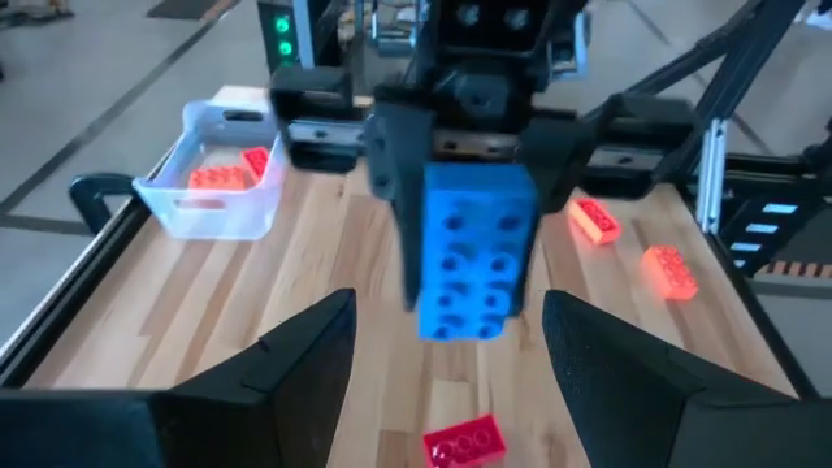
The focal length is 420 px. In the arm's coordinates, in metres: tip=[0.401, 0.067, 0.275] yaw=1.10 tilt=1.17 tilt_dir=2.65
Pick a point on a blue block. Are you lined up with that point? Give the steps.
Blue block: pixel (481, 195)
Where the gripper would land if it went straight down: below the picture
Gap right in the picture ≈ 0.007 m
Gap up in the picture ≈ 0.027 m
Picture right, in the arm's axes = (cos(yaw), sin(yaw)) = (cos(1.10), sin(1.10)) = (0.454, 0.891)
Picture up, in the arm's axes = (-sin(yaw), cos(yaw)) = (-0.891, 0.454)
Move = gap right × picture right + gap up × picture up = 0.007 × (0.454, 0.891) + 0.027 × (-0.891, 0.454) = (-0.021, 0.018) m
Target = tip + move = (0.401, 0.067) + (-0.021, 0.018) = (0.380, 0.085) m
Distance to move = √((-0.021)² + 0.018²) = 0.028 m
Lined up (within 0.02 m)? 0.028 ≥ 0.02, so no
